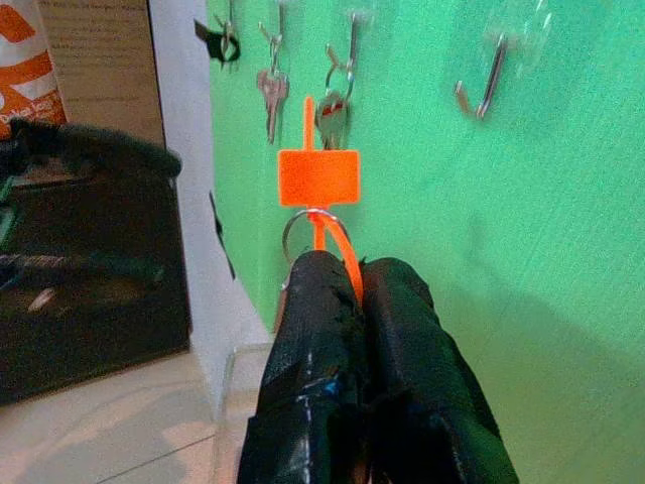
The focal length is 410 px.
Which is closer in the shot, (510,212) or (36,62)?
(510,212)

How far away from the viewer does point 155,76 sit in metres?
0.707

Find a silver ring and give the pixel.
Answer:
[302,227]

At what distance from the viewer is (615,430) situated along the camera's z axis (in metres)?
0.105

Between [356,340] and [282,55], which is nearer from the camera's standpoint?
[356,340]

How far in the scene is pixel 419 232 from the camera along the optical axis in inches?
6.27

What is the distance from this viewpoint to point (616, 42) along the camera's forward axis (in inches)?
3.57

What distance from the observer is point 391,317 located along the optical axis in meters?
0.072

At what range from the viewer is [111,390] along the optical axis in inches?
36.12

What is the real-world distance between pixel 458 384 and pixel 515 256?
74mm

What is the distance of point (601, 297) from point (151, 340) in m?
0.962

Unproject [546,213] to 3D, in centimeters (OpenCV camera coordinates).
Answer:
(6.2, -0.7, 11.2)

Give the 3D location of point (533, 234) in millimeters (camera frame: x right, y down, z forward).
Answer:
(61, -1, 117)

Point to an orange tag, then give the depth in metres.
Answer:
(317,175), 0.114 metres

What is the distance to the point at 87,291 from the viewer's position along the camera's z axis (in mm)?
154

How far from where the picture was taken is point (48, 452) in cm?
82.1

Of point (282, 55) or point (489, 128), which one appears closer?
point (489, 128)

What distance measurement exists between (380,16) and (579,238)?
0.108m
